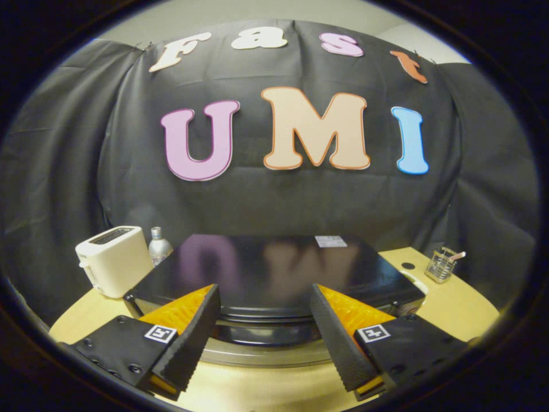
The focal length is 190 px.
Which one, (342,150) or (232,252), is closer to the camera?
(232,252)

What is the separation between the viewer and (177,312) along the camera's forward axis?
0.087 m

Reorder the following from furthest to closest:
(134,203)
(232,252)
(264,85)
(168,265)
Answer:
1. (134,203)
2. (264,85)
3. (232,252)
4. (168,265)

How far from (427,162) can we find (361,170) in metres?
0.333

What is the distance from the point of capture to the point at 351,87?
50.5 centimetres

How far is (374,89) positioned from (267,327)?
83.3 cm

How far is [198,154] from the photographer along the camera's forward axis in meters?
0.579

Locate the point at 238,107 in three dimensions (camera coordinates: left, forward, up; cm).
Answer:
(11.9, 53.6, 37.9)

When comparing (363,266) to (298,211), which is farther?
(298,211)

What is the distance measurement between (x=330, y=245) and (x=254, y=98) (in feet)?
1.858

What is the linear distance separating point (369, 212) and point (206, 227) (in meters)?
0.571

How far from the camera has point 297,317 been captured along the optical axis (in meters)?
0.134

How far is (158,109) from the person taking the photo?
0.544 metres

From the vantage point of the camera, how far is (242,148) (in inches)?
22.31

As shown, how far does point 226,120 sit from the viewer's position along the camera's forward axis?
0.547 metres

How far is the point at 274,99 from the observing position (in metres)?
0.522

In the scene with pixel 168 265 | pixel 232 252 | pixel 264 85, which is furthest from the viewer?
pixel 264 85

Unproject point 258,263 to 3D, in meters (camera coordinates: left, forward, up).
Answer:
(0.020, 0.230, -0.085)

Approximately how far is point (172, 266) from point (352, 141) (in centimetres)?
61.6

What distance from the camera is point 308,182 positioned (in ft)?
1.901

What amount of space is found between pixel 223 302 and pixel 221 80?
2.452 feet

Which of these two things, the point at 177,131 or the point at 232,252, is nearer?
the point at 232,252

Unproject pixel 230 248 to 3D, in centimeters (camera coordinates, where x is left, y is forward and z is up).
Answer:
(6.8, 27.7, -7.4)
